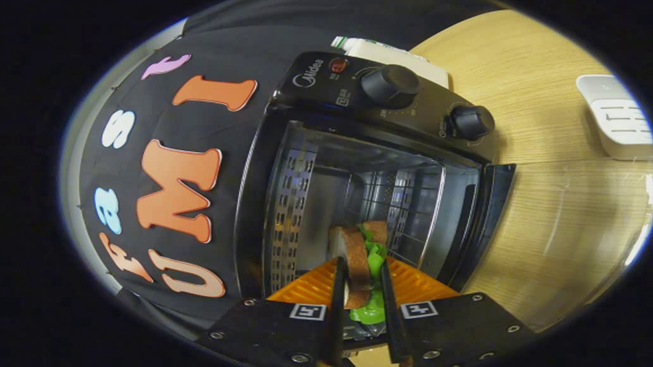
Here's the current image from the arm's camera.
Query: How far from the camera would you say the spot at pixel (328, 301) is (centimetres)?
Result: Roughly 8.4 cm.
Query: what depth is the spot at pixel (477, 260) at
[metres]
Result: Roughly 0.129 m.
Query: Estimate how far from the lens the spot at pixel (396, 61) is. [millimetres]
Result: Roughly 199 mm.
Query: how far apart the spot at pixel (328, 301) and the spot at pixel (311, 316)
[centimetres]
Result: Roughly 2.1 cm.
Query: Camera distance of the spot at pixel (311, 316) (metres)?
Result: Roughly 0.065 m.
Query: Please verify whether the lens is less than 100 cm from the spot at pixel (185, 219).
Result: Yes.
